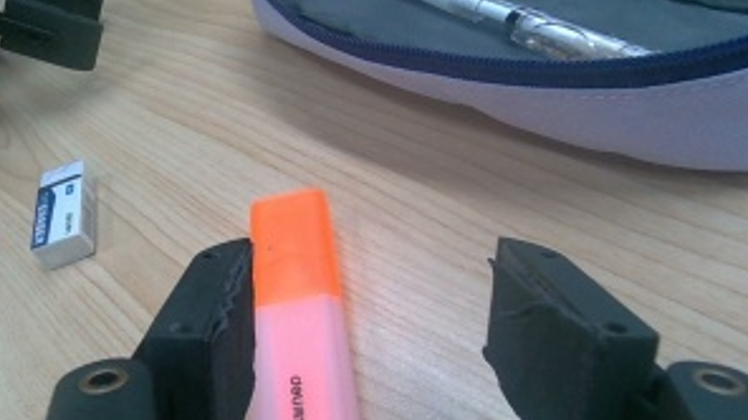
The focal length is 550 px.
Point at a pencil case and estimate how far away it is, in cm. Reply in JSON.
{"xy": [744, 16], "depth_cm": 18.9}
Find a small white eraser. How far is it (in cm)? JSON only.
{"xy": [61, 234], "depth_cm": 18.5}
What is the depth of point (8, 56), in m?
0.314
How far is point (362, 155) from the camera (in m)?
0.194
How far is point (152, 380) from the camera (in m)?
0.071
